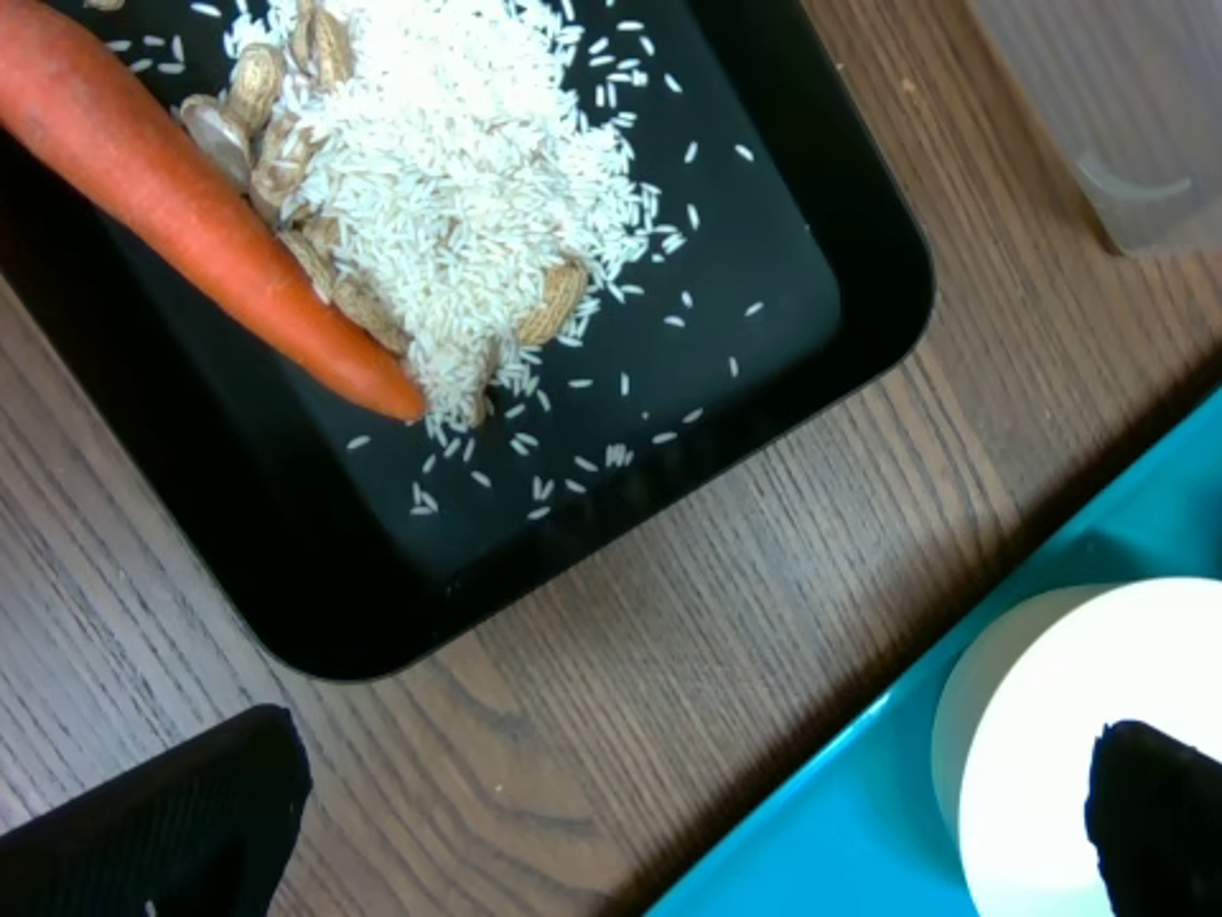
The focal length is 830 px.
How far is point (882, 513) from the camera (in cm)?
25.3
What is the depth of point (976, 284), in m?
0.253
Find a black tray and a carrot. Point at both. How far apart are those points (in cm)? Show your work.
Black tray: pixel (360, 582), depth ~ 22.6 cm
Carrot: pixel (39, 72), depth ~ 18.0 cm
Difference in the image plane ~ 13.0 cm
Depth difference = 22.6 - 18.0 = 4.6 cm
Distance = sqrt(difference in the image plane**2 + depth difference**2) = sqrt(13.0**2 + 4.6**2) = 13.8 cm
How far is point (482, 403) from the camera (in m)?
0.226
